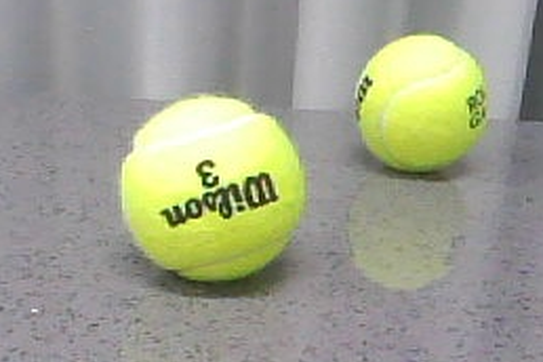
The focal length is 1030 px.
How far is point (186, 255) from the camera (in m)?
0.37
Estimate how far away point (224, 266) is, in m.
0.37
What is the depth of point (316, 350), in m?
0.35
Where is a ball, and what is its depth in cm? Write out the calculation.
Location: (211, 173)
Edges: (171, 271), (252, 107)
Apparent size = √((252 − 171)² + (271 − 107)²) = 183 px
True size ≈ 6.7 cm
Depth = focal length × true size / apparent size = 1030 × 6.7 / 183 = 37.7 cm
